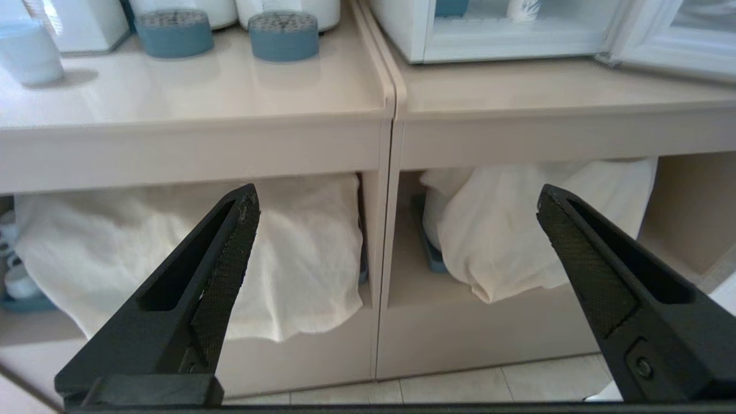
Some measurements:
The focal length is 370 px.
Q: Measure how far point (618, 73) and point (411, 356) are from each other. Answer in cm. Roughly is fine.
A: Close to 83 cm.
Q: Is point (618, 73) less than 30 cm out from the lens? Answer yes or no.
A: no
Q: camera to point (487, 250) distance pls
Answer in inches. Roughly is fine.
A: Somewhere near 35 in.
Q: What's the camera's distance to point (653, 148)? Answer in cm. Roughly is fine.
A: The camera is 64 cm from point (653, 148).
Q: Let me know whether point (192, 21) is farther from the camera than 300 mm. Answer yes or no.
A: yes
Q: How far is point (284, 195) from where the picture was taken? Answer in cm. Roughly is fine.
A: Its depth is about 82 cm.
